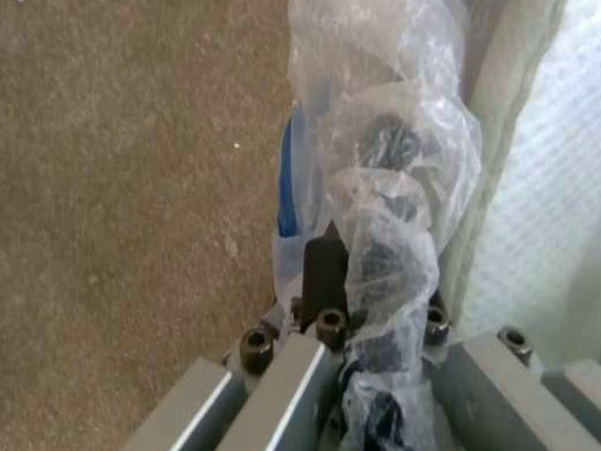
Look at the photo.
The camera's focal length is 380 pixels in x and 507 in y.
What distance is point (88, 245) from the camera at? 33.7 centimetres or so.
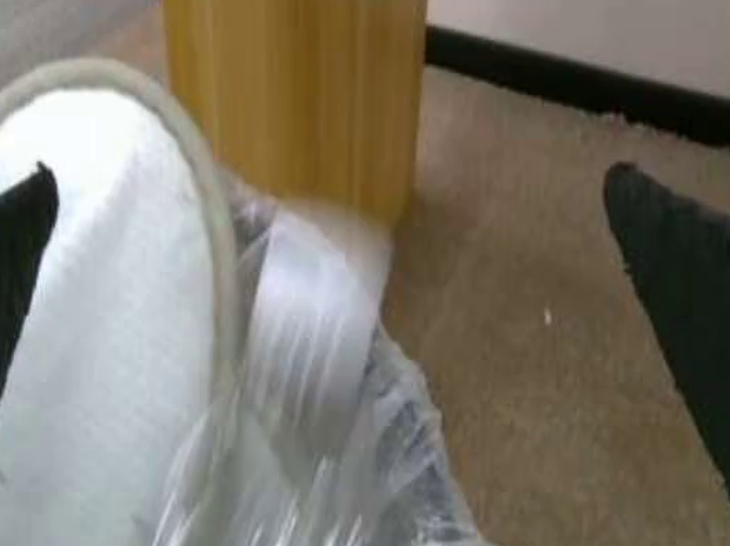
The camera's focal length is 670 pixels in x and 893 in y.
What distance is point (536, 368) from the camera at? 59.1 centimetres or so.
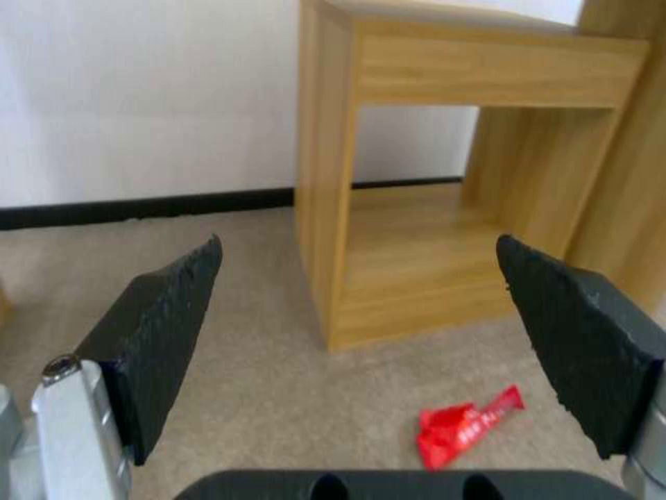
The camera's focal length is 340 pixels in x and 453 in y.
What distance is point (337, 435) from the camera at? 58.6 centimetres or so.
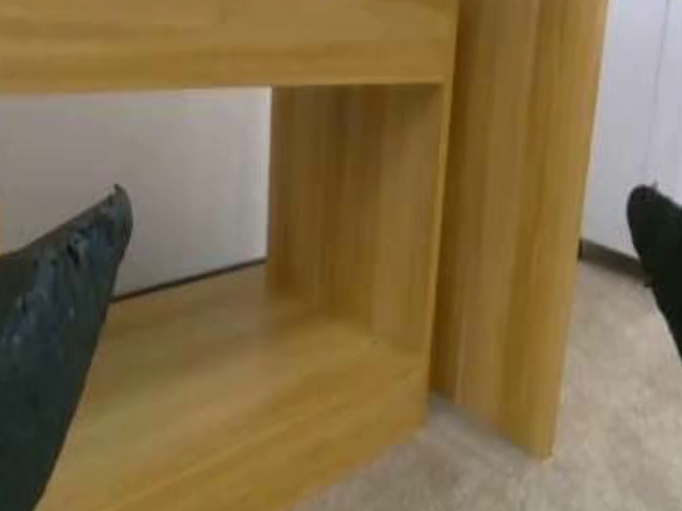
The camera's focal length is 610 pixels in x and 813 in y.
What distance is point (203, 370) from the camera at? 81.6 centimetres or so.
